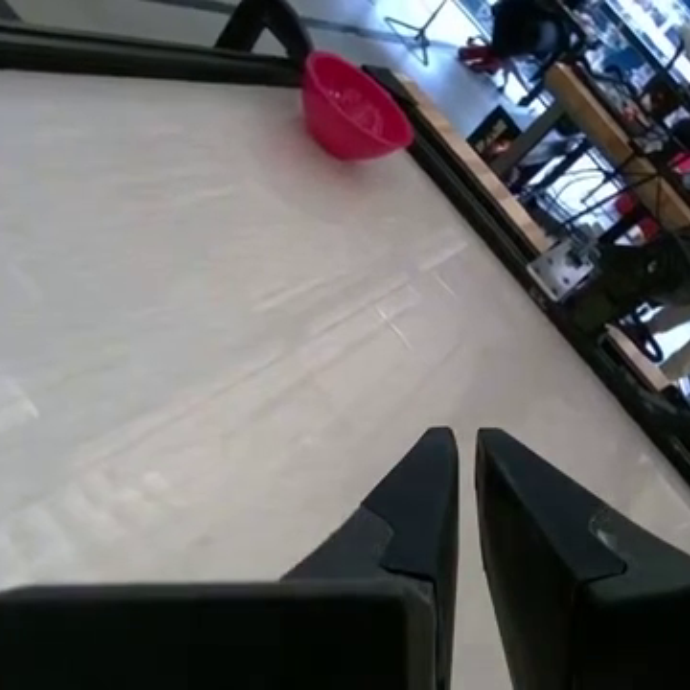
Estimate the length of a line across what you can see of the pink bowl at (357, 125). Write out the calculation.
Actual size ≈ 10.4 cm
Edges: (304, 69), (389, 153)
Size in the image = √((389 − 304)² + (153 − 69)²) = 120 px
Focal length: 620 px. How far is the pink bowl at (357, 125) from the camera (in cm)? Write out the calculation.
Distance = focal length × actual size ÷ size in the image = 620 × 10.4 ÷ 120 = 53.7 cm
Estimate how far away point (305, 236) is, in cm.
49.6
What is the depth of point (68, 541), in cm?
24.5
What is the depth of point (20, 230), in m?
0.317
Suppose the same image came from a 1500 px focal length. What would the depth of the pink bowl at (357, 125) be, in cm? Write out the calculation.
Distance = focal length × actual size ÷ size in the image = 1500 × 10.4 ÷ 120 = 130.0 cm
